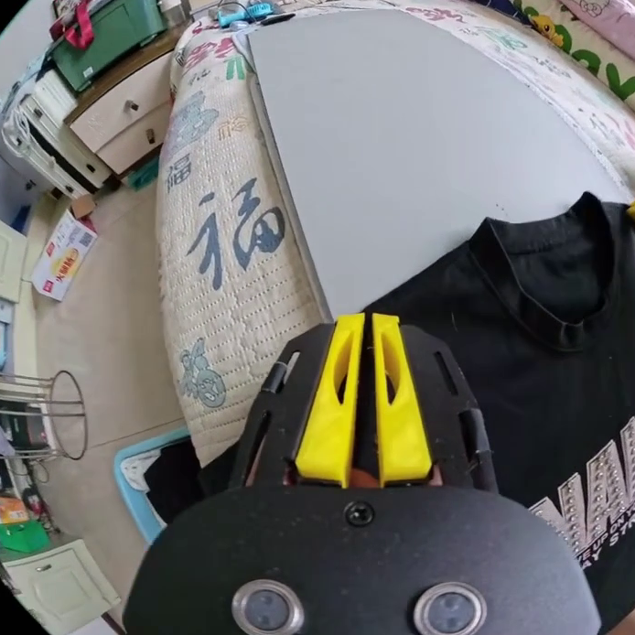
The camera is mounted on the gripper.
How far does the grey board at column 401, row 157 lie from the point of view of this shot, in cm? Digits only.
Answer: 21.6
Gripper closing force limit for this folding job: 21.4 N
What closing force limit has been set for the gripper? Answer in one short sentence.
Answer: The gripper's closing force limit is 21.4 N.
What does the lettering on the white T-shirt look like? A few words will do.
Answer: The shirt is black, not white.
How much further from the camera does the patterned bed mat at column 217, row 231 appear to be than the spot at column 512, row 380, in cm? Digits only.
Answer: 10.5
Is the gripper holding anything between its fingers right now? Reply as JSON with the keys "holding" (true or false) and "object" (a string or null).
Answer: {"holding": false, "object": null}
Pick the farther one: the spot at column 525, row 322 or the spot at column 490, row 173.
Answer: spot at column 490, row 173
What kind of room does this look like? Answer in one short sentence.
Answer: It looks like a bedroom in a home.
